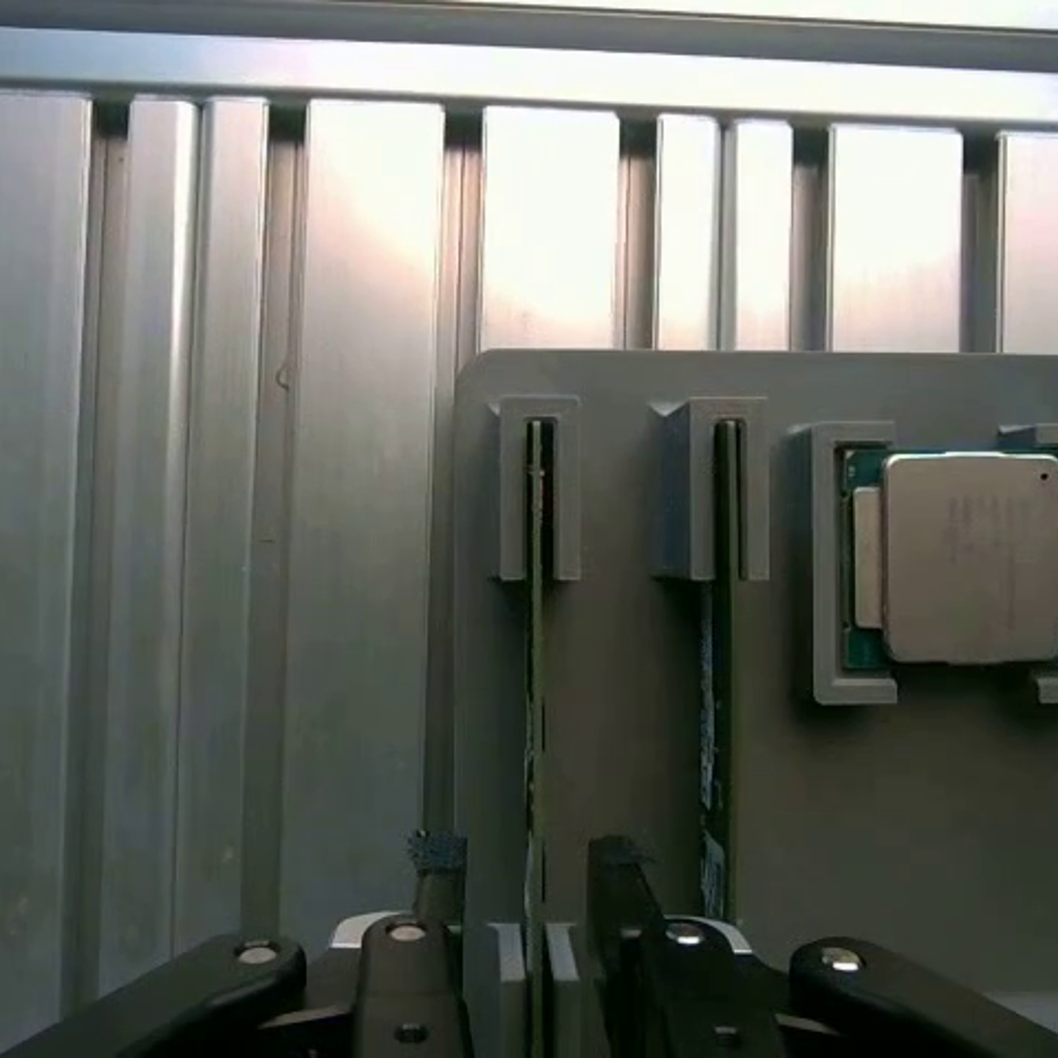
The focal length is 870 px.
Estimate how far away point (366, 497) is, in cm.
19.3
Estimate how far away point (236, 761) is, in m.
0.191
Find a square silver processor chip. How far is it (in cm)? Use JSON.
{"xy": [975, 519], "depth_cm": 17.5}
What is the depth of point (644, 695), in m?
0.186
